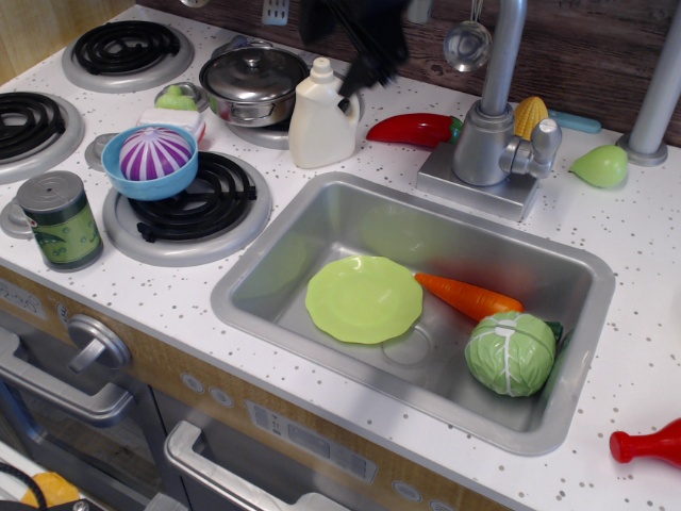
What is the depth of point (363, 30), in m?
0.425
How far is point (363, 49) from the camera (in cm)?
42.7
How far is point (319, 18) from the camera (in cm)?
46.2
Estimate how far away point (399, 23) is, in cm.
41.2
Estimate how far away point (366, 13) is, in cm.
40.2
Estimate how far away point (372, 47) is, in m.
0.423
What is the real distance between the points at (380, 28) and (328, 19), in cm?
7.8
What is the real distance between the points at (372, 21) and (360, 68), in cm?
3.0
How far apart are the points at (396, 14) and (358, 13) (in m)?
0.028
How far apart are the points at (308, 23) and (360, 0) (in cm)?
7.5
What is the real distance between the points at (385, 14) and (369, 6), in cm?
1.9
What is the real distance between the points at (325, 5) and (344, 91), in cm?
6.0
